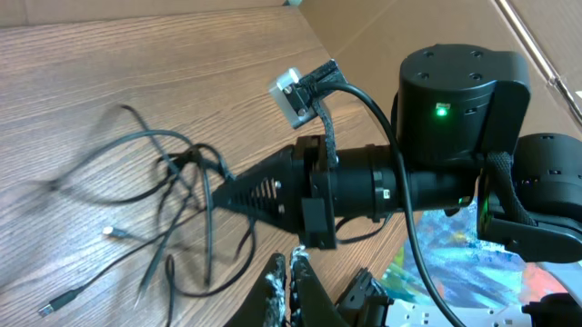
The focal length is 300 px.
The range from the camera to point [544, 240] is 0.189 m.
The range from the camera to point [483, 249] is 0.946 m.
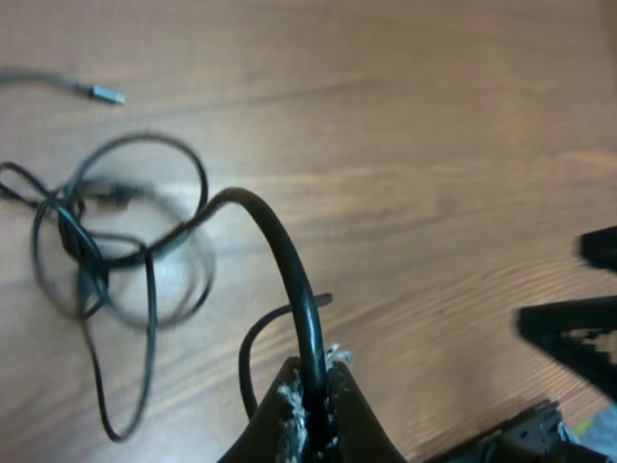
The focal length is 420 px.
The range from the camera to point [302, 82] is 0.504 m.
The range from the camera to point [438, 57] is 0.610 m.
